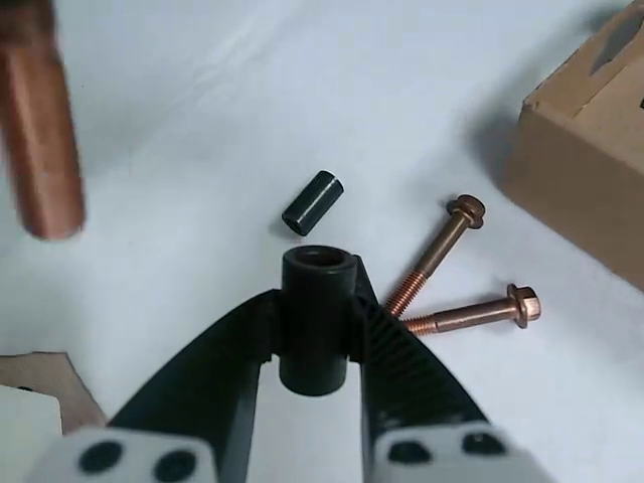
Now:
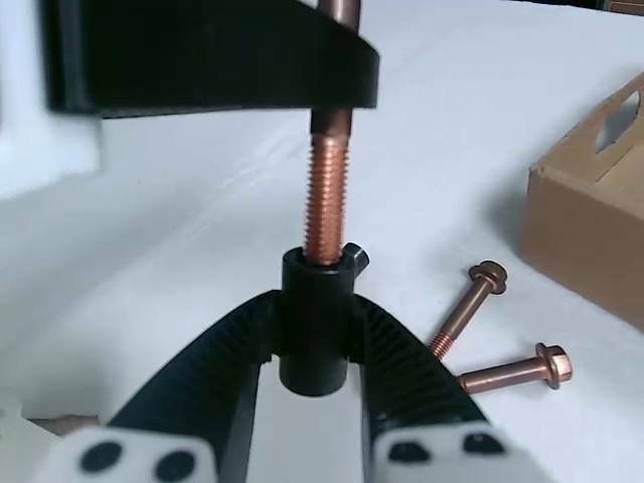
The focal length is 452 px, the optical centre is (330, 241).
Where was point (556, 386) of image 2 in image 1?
[524, 325]
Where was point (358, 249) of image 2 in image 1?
[332, 178]
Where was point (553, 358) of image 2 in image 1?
[524, 301]
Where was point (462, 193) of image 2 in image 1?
[444, 113]
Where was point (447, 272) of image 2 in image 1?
[424, 202]
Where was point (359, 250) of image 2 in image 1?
[333, 179]
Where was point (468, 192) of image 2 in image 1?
[451, 112]
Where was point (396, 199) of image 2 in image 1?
[374, 118]
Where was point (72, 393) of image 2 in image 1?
[36, 329]
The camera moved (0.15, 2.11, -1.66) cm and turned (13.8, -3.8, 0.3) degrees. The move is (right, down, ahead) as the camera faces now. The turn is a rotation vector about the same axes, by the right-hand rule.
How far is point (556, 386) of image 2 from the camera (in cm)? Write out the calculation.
Same point in image 1: (524, 325)
Lens distortion: small
With the camera's turn undone = (524, 325) rotated by (-13.8, 3.8, -0.3) degrees = (579, 449)
Disparity in y = 449 − 386 = 63 px
Pixels from centre = 449 − 241 = 208 px
Depth = (focal length × move down − pixels from centre × move ahead) ÷ disparity = (452 × 2.11 − 208 × (-1.66)) ÷ 63 = (953.72 − (-345.28)) ÷ 63 = 1299 ÷ 63 = 20.6 cm
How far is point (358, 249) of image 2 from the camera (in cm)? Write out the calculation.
Same point in image 1: (332, 178)
Lens distortion: small
With the camera's turn undone = (332, 178) rotated by (-13.8, 3.8, -0.3) degrees = (362, 287)
Disparity in y = 287 − 249 = 38 px
Pixels from centre = 287 − 241 = 46 px
Depth = (focal length × move down − pixels from centre × move ahead) ÷ disparity = (452 × 2.11 − 46 × (-1.66)) ÷ 38 = (953.72 − (-76.36)) ÷ 38 = 1030.08 ÷ 38 = 27.1 cm
